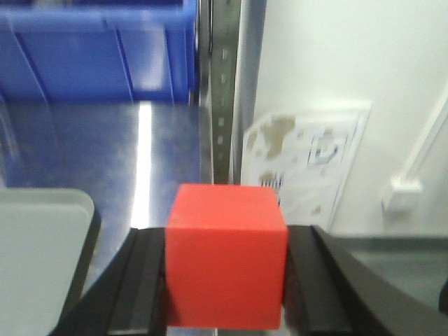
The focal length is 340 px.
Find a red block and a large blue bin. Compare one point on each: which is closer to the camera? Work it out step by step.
Red block: pixel (227, 232), depth ≈ 10.0 cm
Large blue bin: pixel (87, 50), depth ≈ 46.9 cm
Comparison: 10.0 < 46.9
Answer: red block
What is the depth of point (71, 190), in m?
0.37
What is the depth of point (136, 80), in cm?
50.7
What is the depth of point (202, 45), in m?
0.63
